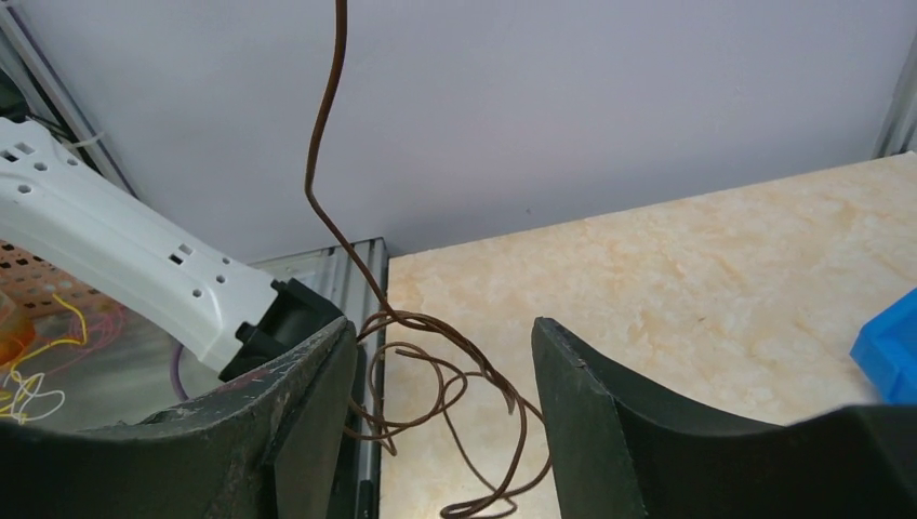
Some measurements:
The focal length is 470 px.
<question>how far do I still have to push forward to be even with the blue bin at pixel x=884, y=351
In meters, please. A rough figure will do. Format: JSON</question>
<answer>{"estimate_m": 0.08}</answer>
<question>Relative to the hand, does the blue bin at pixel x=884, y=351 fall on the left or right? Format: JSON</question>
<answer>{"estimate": "right"}</answer>
